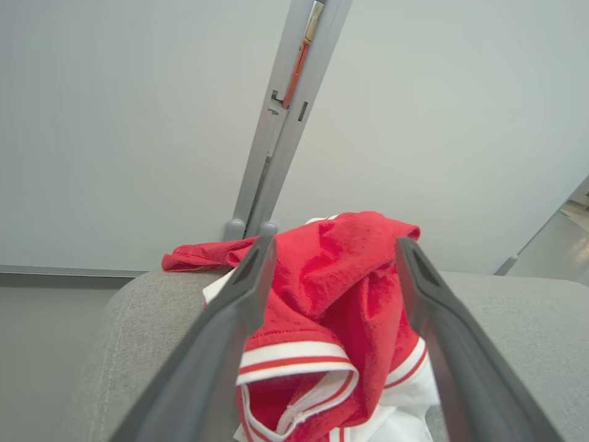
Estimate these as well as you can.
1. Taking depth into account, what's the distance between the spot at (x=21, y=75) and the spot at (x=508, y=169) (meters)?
approximately 0.964 m
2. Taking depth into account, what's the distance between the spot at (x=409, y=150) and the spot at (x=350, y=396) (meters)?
approximately 0.556 m
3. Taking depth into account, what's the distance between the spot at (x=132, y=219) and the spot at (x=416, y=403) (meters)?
approximately 0.548 m
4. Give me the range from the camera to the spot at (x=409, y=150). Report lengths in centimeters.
approximately 62.2 cm
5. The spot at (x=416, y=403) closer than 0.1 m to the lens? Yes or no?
no
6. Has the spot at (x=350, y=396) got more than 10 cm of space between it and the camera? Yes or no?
yes
